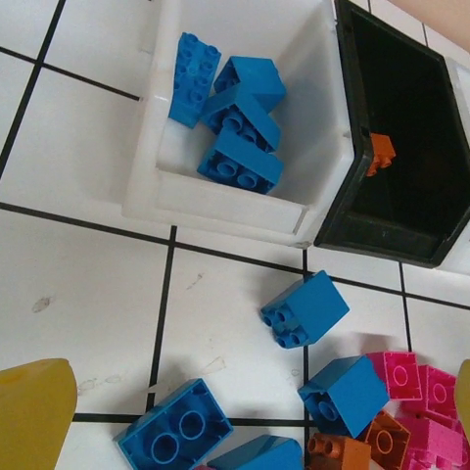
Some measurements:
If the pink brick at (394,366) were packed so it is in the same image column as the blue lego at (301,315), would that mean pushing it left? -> yes
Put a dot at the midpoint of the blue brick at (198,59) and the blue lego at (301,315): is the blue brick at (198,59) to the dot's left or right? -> left
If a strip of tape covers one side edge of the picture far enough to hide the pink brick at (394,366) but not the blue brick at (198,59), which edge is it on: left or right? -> right
